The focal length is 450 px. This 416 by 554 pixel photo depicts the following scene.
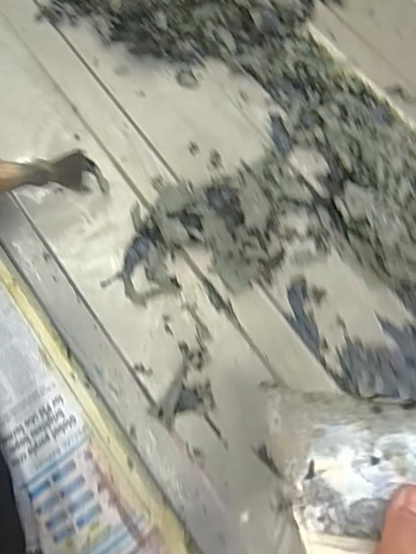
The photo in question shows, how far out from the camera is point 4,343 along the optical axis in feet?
1.364

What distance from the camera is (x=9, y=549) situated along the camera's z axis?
49.1cm

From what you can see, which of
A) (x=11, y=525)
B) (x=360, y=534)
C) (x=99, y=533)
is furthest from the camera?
(x=11, y=525)

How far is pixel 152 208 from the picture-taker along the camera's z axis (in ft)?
1.491

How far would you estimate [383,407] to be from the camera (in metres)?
0.355

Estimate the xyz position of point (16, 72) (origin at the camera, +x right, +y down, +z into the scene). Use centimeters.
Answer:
(-21.8, -23.3, 44.3)

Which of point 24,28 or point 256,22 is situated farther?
point 256,22

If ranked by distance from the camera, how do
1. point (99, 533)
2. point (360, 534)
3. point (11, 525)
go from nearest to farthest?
1. point (360, 534)
2. point (99, 533)
3. point (11, 525)

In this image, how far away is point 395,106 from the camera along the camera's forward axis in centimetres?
54.7

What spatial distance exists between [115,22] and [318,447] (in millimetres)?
450

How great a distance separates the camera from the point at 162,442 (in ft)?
1.454

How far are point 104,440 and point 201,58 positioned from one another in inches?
16.19

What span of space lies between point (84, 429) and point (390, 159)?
16.07 inches

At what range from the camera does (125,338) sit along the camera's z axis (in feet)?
1.467

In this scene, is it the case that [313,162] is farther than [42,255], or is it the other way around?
[313,162]

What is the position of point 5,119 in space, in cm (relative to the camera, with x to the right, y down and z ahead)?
(-22.7, -17.5, 44.3)

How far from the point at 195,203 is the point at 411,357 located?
24.8 cm

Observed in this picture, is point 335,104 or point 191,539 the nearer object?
point 191,539

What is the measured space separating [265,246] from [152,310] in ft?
0.421

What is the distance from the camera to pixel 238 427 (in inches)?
18.18

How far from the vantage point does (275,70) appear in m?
0.506

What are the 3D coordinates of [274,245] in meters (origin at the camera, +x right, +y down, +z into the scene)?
(0.060, -0.038, 0.479)

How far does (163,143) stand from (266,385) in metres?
0.260
